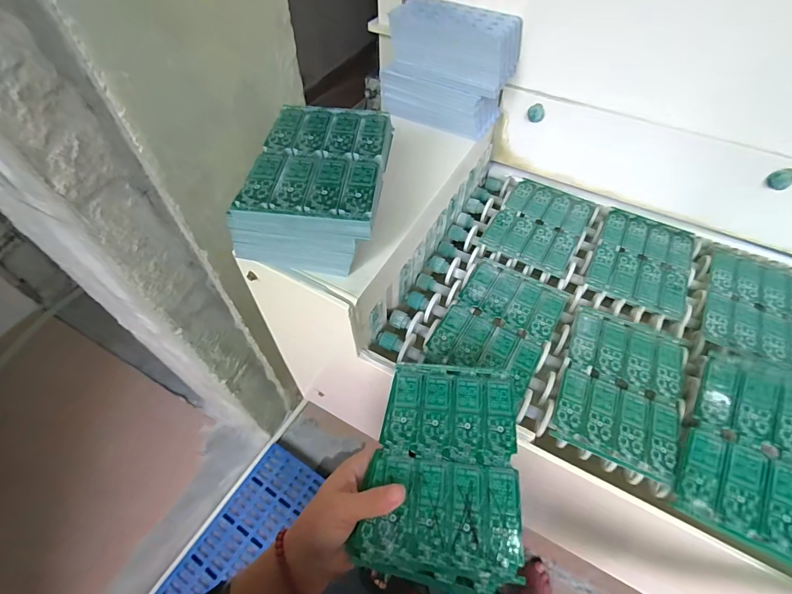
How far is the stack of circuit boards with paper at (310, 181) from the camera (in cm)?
40.2
